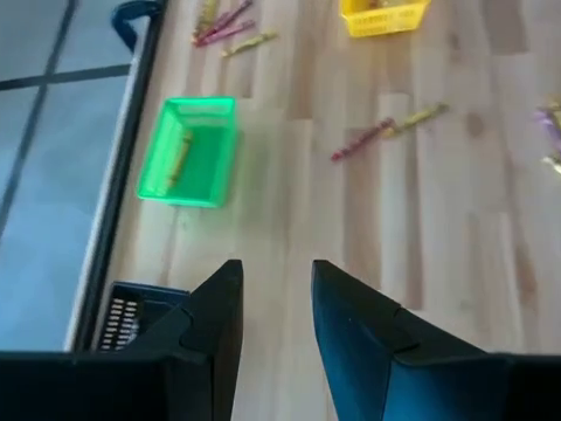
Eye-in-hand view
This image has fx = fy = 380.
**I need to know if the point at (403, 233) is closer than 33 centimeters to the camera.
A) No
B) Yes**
A) No

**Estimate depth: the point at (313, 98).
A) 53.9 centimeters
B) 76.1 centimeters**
A) 53.9 centimeters

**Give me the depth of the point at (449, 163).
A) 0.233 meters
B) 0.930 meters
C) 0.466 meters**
C) 0.466 meters

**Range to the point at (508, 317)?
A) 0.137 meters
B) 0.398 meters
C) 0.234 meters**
B) 0.398 meters

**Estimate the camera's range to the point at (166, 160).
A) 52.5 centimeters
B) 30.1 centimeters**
A) 52.5 centimeters

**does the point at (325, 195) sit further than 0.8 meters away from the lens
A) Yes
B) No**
B) No

